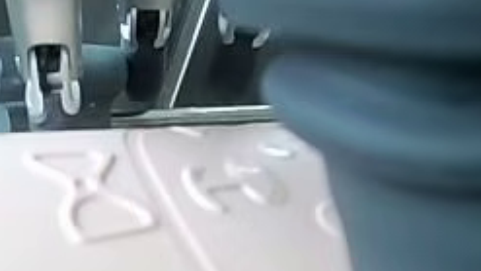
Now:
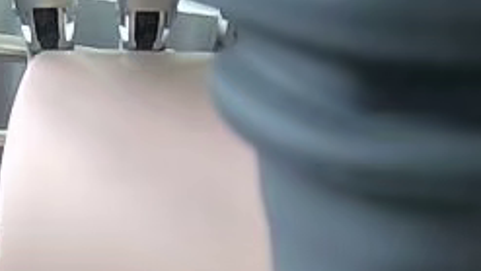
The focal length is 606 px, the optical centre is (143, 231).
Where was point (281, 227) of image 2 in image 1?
moved
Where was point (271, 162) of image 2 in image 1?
on the gripper
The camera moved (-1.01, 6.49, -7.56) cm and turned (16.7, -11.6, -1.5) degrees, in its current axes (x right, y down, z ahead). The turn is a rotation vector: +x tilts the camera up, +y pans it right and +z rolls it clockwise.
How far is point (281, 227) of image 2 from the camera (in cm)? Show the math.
Same point in image 1: it moved, so can't triangulate
Depth ≈ 7.0 cm
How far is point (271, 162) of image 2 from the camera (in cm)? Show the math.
Same point in image 1: it moves with the camera, so can't triangulate
Depth ≈ 6.6 cm
